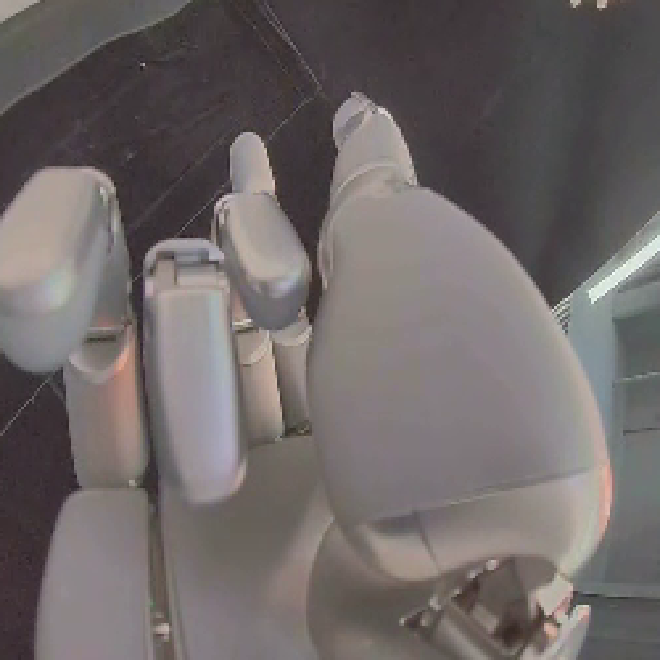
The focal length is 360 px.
**Question:** The spot at pixel 619,368 is further than the spot at pixel 613,151 by how much? Answer in a sentence.
**Answer:** Measured from the camera, the spot at pixel 619,368 sits behind the spot at pixel 613,151 by 170.8 cm.

**Question:** The spot at pixel 637,304 is further than the spot at pixel 122,106 by how much? Answer in a sentence.
**Answer:** Measured from the camera, the spot at pixel 637,304 sits behind the spot at pixel 122,106 by 163.5 cm.

**Question:** The spot at pixel 605,331 is further than the spot at pixel 188,159 by how much? Answer in a sentence.
**Answer:** Measured from the camera, the spot at pixel 605,331 sits behind the spot at pixel 188,159 by 161.4 cm.

**Question:** The spot at pixel 426,25 is how far from the camera? Answer in a sentence.
**Answer:** The scene depth at the spot at pixel 426,25 is 64.9 cm.

